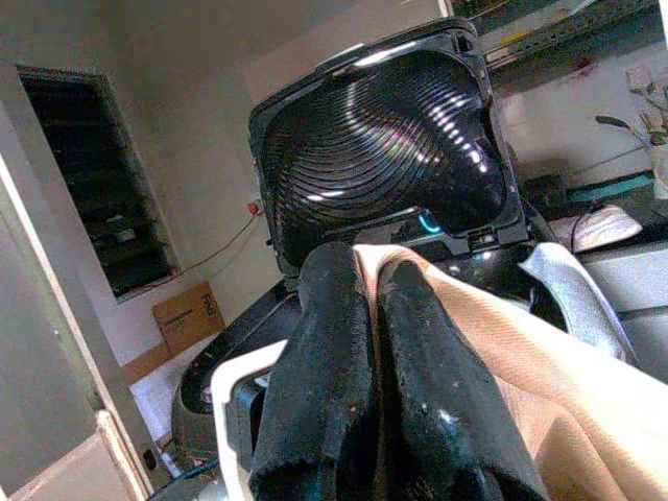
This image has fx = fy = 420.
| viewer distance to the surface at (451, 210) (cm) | 69.1 |
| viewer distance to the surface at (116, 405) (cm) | 69.6 |
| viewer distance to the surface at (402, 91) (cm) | 70.8 |
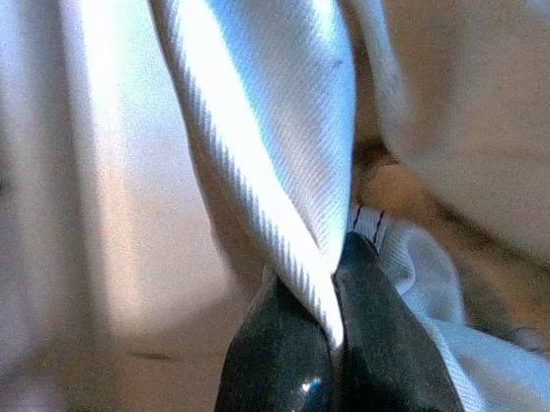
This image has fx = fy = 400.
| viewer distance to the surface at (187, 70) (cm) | 6.3 |
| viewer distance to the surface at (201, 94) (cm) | 6.3 |
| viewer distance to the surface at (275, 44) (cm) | 6.6 |
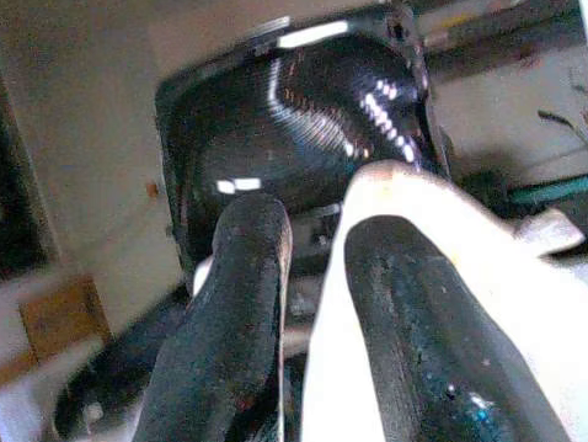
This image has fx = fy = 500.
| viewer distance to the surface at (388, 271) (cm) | 7.8 |
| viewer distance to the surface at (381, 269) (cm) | 7.9 |
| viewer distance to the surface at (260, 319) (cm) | 6.6 |
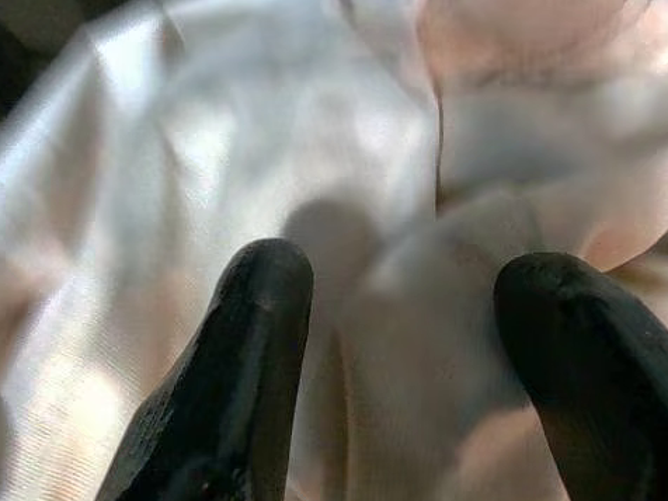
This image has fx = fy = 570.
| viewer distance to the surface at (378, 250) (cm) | 12.2 |
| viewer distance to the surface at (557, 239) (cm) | 11.1 |
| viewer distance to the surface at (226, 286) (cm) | 8.3 |
